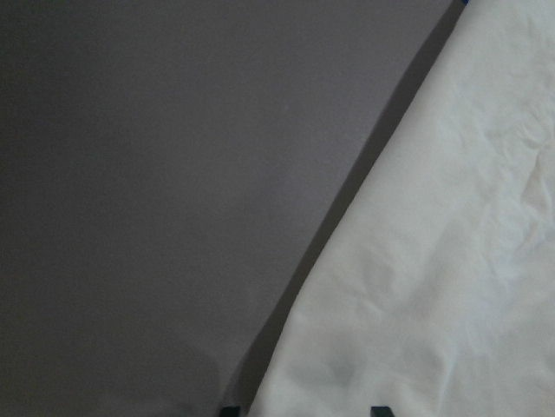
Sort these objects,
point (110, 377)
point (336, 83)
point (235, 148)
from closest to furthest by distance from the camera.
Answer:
point (110, 377) → point (235, 148) → point (336, 83)

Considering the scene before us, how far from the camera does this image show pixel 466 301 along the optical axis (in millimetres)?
200

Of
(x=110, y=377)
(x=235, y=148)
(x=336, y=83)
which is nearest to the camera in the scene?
(x=110, y=377)

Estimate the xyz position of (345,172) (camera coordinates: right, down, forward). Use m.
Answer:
(0.033, -0.019, 0.195)

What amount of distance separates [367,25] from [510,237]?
0.450 ft

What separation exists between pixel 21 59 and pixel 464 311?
220 mm

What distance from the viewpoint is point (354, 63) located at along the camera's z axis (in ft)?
0.662

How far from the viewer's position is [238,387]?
16.7cm

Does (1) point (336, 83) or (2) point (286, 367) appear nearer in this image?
(2) point (286, 367)

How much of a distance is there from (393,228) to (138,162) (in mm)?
118

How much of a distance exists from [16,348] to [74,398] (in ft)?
0.088

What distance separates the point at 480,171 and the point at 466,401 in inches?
4.67

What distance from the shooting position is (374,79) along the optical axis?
206mm

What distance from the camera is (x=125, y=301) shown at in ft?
0.502

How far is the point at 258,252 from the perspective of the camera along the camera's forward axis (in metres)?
0.175

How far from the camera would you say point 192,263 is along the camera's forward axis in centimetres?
16.4

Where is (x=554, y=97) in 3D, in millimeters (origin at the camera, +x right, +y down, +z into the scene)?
(169, -69, 245)

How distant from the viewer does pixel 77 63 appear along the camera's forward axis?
6.06 inches

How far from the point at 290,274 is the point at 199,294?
0.135 ft

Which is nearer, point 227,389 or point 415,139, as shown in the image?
point 227,389

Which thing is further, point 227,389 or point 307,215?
point 307,215

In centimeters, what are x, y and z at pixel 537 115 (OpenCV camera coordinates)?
(15.5, -5.7, 24.1)

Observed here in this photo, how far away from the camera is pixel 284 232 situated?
7.10 inches
